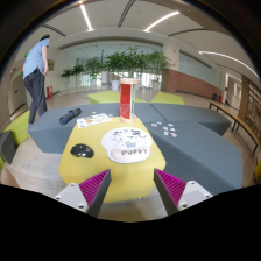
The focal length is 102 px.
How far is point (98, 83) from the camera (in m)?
5.38
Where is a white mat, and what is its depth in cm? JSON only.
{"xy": [126, 144], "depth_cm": 42.2}
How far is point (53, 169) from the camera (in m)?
0.69
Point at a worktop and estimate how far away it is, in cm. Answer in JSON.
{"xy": [91, 167], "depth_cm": 31.5}
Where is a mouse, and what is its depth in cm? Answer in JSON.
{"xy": [82, 150], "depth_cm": 34.6}
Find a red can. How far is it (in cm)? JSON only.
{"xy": [126, 99], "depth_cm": 53.2}
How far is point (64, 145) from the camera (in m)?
0.78
